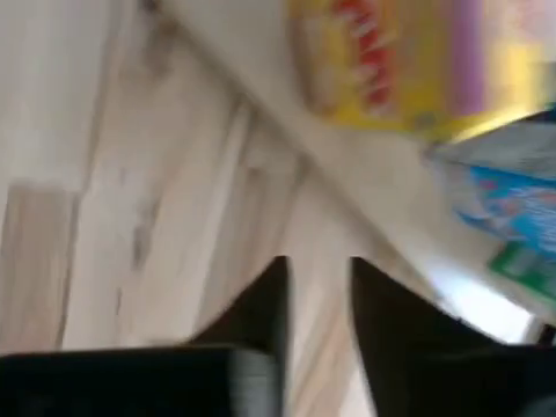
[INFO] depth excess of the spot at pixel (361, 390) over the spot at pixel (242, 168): 9.1 centimeters
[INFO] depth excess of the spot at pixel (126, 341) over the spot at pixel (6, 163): 5.0 centimeters
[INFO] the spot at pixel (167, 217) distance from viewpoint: 26.5 centimeters
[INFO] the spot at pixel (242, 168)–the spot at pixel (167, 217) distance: 6.2 centimeters
